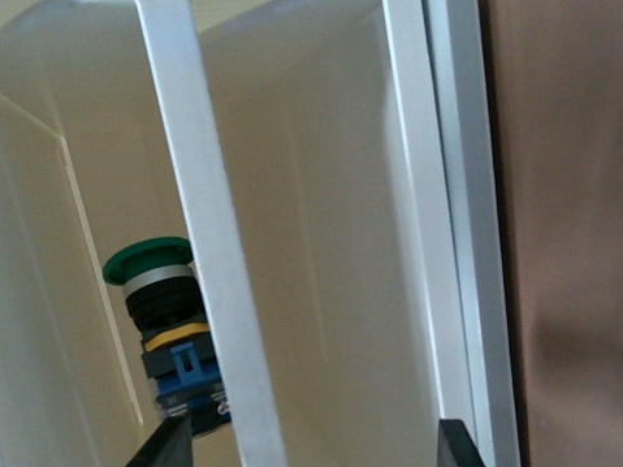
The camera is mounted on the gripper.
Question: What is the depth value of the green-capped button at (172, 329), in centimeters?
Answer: ~18.9 cm

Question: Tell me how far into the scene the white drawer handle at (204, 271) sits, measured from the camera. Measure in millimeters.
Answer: ~128 mm

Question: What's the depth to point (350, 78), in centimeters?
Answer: ~17.5 cm

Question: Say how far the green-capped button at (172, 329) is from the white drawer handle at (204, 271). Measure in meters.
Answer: ~0.070 m

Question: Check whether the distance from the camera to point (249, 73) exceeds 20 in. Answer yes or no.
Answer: No

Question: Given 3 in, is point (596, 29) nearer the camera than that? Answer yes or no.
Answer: No

